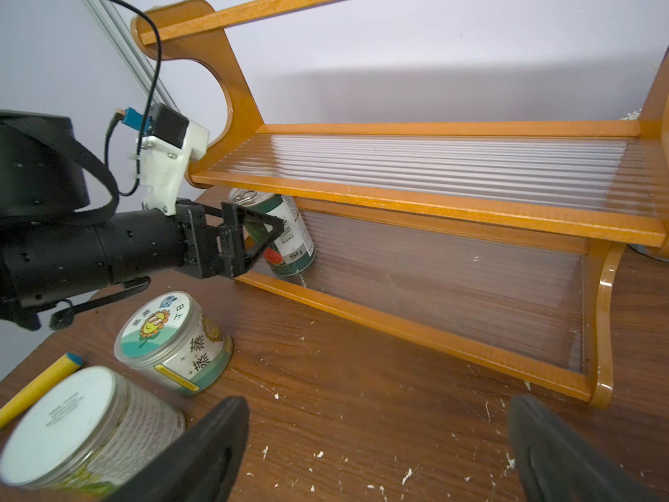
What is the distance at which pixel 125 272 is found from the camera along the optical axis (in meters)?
0.262

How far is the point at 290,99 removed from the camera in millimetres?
580

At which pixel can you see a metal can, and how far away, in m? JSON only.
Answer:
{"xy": [284, 236], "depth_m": 0.382}

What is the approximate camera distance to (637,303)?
0.871 ft

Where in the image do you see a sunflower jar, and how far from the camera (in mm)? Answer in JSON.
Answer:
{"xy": [174, 343], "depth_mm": 313}

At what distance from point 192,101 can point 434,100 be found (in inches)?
22.16

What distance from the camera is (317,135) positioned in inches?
15.42

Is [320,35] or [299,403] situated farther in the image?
[320,35]

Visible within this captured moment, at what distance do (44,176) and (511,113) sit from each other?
21.41 inches

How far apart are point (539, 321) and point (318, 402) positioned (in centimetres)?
25.4

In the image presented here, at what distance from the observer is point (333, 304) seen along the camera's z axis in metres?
0.361

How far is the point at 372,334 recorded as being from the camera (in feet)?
1.121

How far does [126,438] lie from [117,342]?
97 millimetres

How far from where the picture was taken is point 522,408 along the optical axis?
79 mm

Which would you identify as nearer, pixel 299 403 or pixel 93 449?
pixel 93 449

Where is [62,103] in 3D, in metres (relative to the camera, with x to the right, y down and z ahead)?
(-0.495, -0.252, 0.580)

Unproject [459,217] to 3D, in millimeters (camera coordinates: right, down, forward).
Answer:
(104, -26, 222)

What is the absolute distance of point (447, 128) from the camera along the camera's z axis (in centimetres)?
30.2

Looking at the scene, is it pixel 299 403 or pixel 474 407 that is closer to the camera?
pixel 474 407
